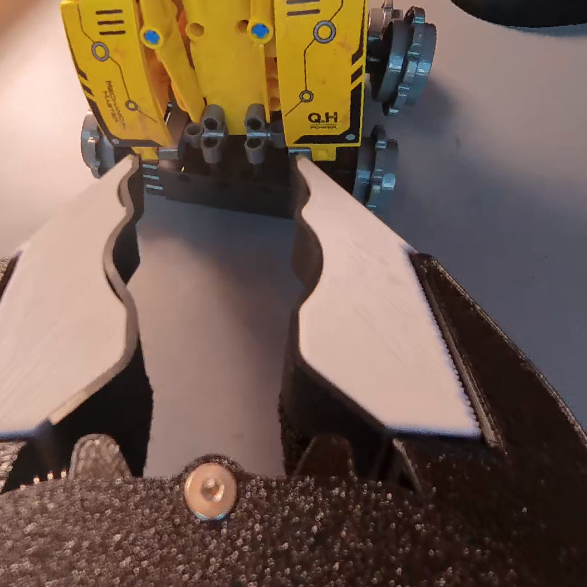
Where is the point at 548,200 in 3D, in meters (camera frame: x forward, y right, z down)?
(0.212, 0.109, -0.044)

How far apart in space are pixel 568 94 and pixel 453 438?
23.3 centimetres

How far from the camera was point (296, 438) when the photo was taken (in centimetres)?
17.0

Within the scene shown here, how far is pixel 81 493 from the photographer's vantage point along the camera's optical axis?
0.054 m

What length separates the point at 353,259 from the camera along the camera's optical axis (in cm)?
9.7

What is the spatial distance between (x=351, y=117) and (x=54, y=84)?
0.179 m

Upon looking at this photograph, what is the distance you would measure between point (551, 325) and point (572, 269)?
27 mm

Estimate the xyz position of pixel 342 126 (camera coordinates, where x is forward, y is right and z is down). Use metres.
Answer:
(0.136, 0.014, -0.053)

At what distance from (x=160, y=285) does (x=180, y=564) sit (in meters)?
0.143

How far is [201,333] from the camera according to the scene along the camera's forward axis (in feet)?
0.588

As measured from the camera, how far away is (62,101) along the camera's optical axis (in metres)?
0.210

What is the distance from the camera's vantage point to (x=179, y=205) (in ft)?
0.645

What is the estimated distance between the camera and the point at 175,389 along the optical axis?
17.2 centimetres

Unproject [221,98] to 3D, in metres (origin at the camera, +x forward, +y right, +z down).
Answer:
(0.143, -0.025, -0.068)

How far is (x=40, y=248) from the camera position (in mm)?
88

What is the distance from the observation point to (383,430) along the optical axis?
0.070 meters
